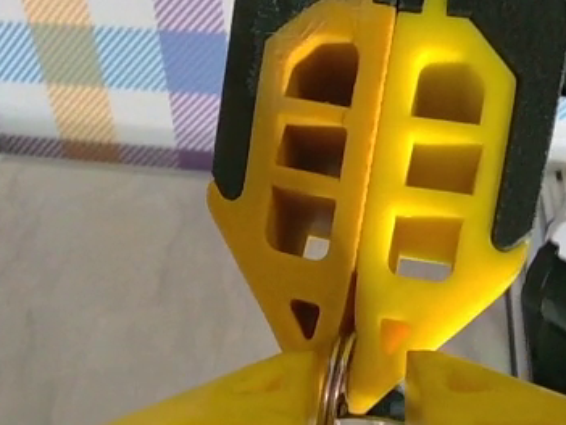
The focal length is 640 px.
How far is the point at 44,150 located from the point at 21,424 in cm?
50.2

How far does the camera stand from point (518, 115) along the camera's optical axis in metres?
0.088

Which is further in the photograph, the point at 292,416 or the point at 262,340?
the point at 262,340

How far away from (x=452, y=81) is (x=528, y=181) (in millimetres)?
19

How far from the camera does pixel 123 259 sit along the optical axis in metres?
0.712

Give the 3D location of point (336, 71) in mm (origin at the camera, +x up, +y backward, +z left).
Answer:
(23, -101, -9)

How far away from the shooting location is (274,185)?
0.099m

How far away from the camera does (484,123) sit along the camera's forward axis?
0.090 metres

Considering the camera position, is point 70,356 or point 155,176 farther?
point 155,176

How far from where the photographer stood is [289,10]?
9.6 cm

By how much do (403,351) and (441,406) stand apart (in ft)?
0.077

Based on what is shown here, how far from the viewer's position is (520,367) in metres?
0.556

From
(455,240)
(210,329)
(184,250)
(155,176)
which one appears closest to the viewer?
(455,240)

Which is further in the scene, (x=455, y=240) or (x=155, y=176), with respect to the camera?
(x=155, y=176)

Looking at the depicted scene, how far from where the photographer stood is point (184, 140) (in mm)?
899

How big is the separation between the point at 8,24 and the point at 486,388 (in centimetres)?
89.7

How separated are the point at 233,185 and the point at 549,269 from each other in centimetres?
42.4

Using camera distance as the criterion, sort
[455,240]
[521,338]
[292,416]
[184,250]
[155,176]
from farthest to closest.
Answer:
1. [155,176]
2. [184,250]
3. [521,338]
4. [455,240]
5. [292,416]

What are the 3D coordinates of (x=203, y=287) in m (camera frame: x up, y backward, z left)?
(-0.075, -0.669, 0.078)

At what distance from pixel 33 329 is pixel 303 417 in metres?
0.619

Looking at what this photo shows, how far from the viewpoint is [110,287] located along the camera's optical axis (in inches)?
26.75

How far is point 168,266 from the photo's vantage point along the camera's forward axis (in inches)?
27.46

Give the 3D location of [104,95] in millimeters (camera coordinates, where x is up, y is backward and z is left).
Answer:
(161, -882, 242)
